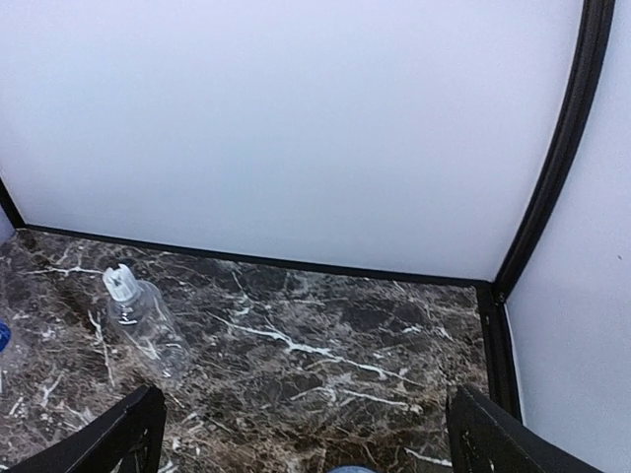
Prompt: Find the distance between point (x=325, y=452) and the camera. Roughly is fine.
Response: 34 cm

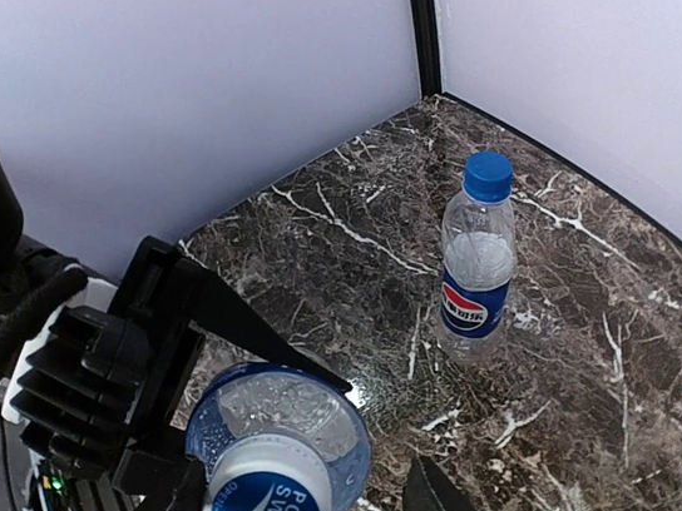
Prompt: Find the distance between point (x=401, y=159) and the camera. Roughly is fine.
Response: 63 cm

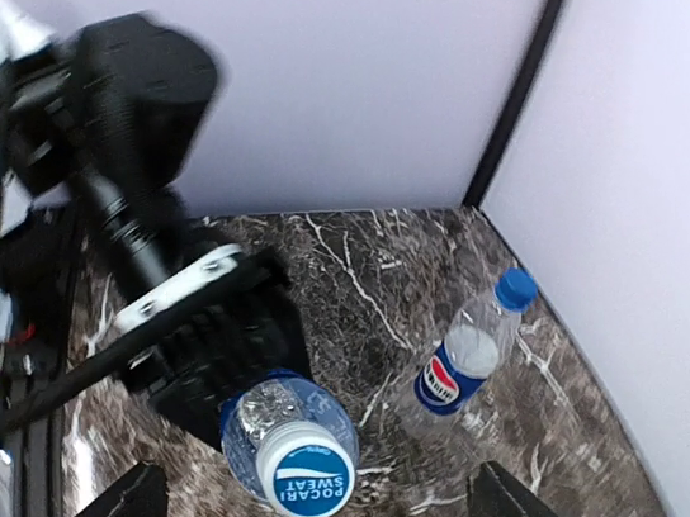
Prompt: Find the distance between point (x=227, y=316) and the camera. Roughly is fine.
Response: 12 cm

